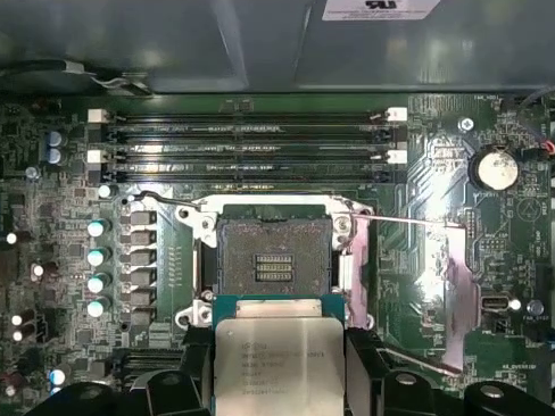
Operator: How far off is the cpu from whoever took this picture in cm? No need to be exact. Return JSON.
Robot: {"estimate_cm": 15}
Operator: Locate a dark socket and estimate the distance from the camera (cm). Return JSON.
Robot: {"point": [274, 256], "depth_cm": 23}
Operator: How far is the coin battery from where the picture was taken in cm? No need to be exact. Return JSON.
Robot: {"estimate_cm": 23}
